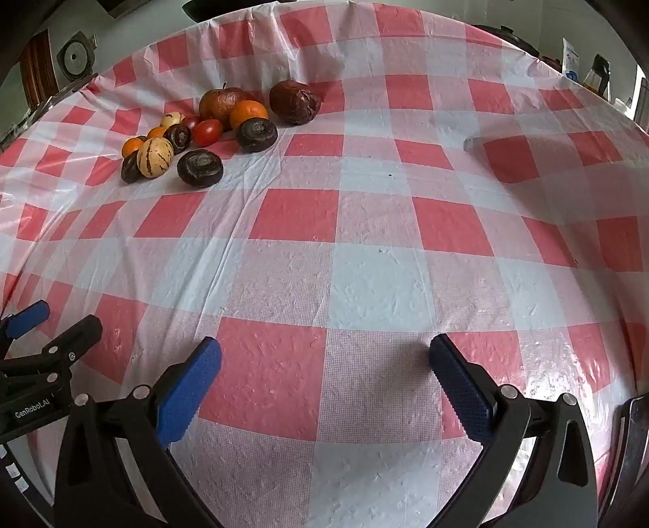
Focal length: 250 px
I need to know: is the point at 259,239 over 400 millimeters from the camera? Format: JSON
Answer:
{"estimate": false}
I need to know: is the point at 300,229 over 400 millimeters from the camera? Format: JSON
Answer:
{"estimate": false}
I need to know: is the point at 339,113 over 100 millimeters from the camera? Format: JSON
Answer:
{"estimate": true}
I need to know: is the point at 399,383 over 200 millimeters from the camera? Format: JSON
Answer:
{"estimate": false}
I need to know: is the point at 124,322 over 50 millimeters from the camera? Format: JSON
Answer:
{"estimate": true}
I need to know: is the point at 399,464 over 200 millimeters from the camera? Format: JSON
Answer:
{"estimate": false}
